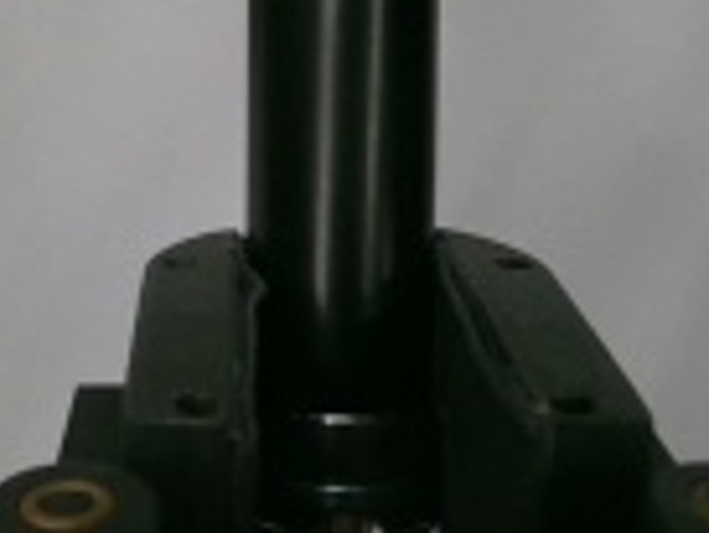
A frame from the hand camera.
> Determine whether the point at x=106, y=142 is positioned at a distance of less than 40 centimetres from the camera. True or false?
true
> What's the distance from my viewpoint to the point at x=147, y=328?
8.6 centimetres
> Tell me if the point at x=577, y=266 is nearer to the camera than 45 centimetres. True or false?
true
> How far would I have to move to get from the point at x=411, y=328 to the point at x=597, y=95 in a straight line?
11.1 centimetres
> The point at x=411, y=328 or the point at x=597, y=95, which one's closer?
the point at x=411, y=328
> Looking at this photo, what's the depth of the point at x=696, y=432?
19.1 centimetres
